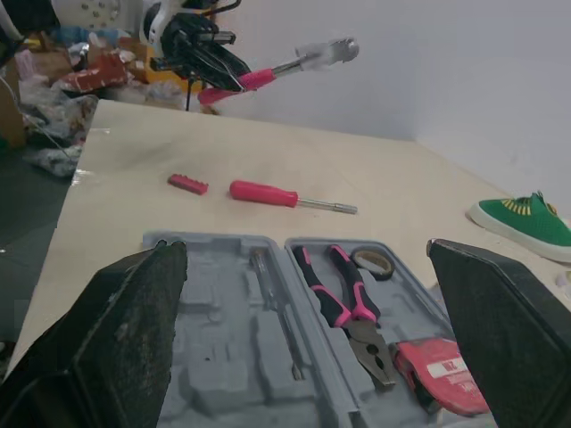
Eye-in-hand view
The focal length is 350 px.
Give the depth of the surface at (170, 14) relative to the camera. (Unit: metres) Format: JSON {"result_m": 0.355}
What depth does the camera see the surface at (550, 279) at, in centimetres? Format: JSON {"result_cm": 44.1}
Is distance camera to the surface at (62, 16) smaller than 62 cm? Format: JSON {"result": true}
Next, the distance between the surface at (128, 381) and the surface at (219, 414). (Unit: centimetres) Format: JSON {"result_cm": 15.0}
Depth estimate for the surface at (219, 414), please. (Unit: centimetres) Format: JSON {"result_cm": 18.8}
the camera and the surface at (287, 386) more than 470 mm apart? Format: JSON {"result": false}
